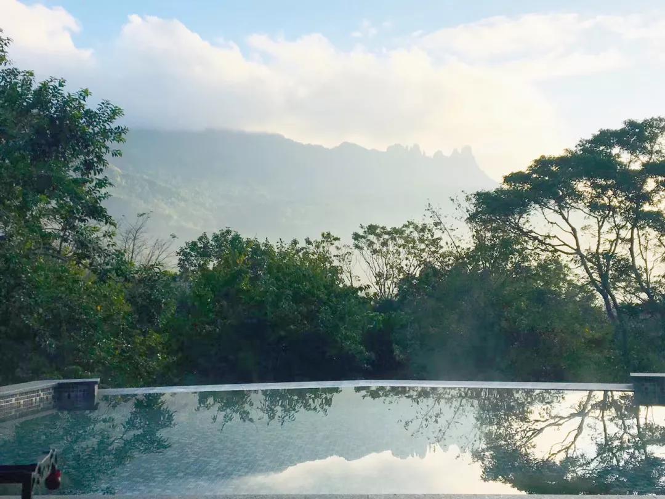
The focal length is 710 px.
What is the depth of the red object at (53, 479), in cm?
423.0
